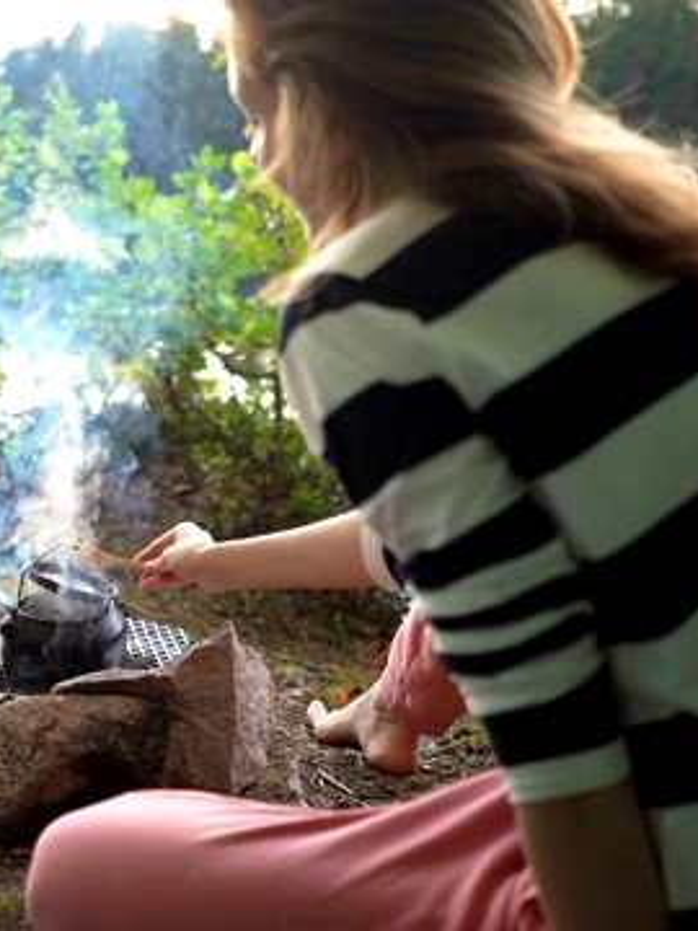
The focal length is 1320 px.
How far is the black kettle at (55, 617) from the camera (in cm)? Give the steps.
Opposite edges: (46, 557), (46, 692)
Actual size ≈ 31.0 cm
Size in the image = 692 - 557 = 135 px
Depth = focal length · actual size / size in the image = 1320 · 31.0 / 135 = 303.1 cm
